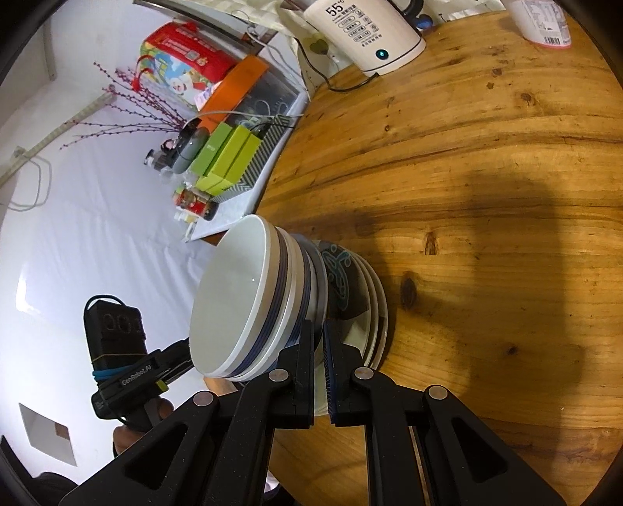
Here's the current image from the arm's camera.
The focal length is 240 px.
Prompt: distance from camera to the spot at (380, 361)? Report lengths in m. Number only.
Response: 0.156

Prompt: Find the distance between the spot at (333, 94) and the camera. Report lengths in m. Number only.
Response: 0.410

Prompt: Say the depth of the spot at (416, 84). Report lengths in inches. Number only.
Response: 9.0

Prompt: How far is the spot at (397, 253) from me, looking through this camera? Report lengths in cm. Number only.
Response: 17.9

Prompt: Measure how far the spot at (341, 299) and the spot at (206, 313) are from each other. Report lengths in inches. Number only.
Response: 4.2

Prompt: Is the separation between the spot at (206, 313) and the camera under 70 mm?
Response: no

